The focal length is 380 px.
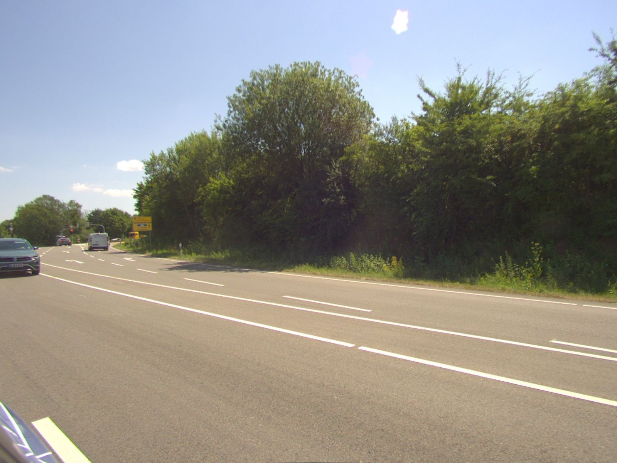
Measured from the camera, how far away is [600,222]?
12.7 m

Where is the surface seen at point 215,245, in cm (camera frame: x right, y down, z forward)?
(-852, 128, 3551)

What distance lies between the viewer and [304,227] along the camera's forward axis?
938 inches

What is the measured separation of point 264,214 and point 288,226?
8.68ft

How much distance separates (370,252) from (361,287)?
8.53 meters

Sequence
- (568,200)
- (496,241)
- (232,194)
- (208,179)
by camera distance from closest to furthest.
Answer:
(568,200) → (496,241) → (232,194) → (208,179)

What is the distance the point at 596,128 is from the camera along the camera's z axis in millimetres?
11671

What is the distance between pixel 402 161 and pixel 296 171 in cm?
714

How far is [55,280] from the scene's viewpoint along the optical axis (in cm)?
1537

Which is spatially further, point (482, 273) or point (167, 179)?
point (167, 179)

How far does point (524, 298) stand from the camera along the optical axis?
8.94 m

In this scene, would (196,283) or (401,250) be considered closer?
(196,283)

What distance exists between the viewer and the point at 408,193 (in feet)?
60.7

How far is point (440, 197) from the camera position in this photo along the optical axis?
15.8 meters

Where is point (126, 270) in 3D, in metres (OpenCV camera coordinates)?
(-9.36, 1.94, 20.02)

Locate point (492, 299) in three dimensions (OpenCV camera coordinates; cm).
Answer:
(437, 156, 903)

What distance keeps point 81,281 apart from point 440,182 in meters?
14.3

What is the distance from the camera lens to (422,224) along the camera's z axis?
1594cm

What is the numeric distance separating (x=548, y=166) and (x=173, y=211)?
37.8 meters

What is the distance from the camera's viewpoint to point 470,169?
14697 mm

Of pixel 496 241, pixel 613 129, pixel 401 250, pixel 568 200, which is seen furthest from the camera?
pixel 401 250

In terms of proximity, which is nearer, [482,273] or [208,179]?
[482,273]

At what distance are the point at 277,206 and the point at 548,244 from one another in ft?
55.3
